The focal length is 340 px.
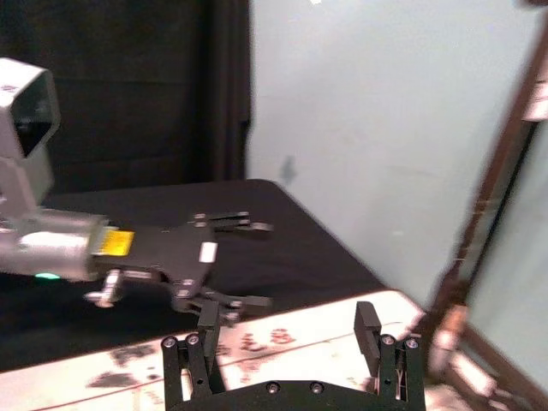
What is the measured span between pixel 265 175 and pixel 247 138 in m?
0.14

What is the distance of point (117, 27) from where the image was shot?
0.78 m

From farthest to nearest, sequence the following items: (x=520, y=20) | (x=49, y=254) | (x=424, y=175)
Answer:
1. (x=424, y=175)
2. (x=520, y=20)
3. (x=49, y=254)

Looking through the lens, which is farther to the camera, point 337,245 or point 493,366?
point 337,245

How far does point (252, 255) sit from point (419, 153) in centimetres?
28.2

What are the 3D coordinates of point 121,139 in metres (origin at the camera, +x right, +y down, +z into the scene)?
(-0.399, -0.176, 0.886)

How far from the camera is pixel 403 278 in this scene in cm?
47.0

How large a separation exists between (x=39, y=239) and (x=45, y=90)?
0.13 metres

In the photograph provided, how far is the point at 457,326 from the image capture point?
0.25 meters

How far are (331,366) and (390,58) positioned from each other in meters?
0.39

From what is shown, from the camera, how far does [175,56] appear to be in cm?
86.3

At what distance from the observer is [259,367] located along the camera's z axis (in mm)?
347

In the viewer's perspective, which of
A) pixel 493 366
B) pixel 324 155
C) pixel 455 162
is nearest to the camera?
pixel 493 366

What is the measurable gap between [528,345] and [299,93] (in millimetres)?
562

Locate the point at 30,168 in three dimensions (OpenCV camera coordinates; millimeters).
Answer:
(-161, -25, 222)

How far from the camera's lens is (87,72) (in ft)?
2.60

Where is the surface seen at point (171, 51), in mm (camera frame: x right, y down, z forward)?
(-256, -393, 854)

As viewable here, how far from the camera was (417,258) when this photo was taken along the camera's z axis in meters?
0.45

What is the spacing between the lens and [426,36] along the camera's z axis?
0.40 meters

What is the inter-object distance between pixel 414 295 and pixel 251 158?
0.69 m

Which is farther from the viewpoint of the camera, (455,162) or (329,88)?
(329,88)

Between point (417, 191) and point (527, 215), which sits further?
point (417, 191)

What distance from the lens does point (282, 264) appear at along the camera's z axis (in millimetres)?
515
